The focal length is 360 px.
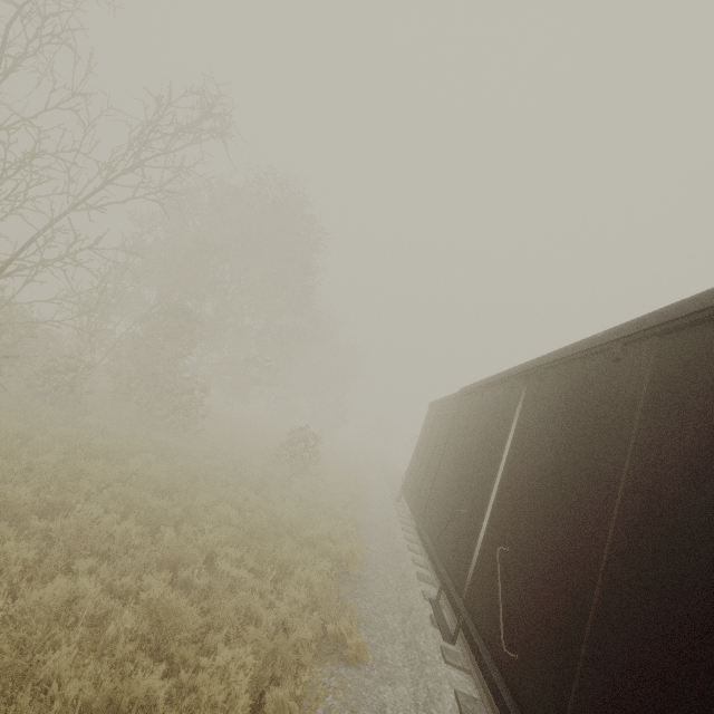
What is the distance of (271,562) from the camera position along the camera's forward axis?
7.69 m

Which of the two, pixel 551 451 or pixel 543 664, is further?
pixel 551 451

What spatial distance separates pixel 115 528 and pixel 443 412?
28.3 feet

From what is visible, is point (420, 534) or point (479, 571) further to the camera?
point (420, 534)

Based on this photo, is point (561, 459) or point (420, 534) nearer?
point (561, 459)

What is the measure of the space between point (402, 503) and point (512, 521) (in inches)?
556

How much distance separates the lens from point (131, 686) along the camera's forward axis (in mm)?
3416

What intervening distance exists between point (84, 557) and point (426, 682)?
5.70 m

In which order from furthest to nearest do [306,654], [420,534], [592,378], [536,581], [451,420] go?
[451,420]
[420,534]
[306,654]
[592,378]
[536,581]

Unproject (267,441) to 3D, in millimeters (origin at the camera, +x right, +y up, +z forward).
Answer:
(-5692, -5338, 22625)

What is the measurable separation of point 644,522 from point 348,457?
102ft

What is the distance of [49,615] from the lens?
410 cm

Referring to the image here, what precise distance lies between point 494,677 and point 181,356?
17.0 meters

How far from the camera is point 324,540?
30.7 ft

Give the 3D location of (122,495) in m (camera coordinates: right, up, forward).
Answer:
(-5.06, -2.99, 7.70)

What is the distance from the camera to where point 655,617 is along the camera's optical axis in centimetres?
222

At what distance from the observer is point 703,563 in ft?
6.75

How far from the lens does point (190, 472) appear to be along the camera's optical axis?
438 inches

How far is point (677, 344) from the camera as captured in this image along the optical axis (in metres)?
2.83

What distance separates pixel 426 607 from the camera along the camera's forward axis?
24.3 feet

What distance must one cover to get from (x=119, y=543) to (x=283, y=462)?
11917 millimetres

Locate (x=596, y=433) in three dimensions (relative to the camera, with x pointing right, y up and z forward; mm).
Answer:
(2273, -726, 3391)

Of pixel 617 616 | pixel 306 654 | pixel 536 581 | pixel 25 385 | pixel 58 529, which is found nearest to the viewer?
pixel 617 616
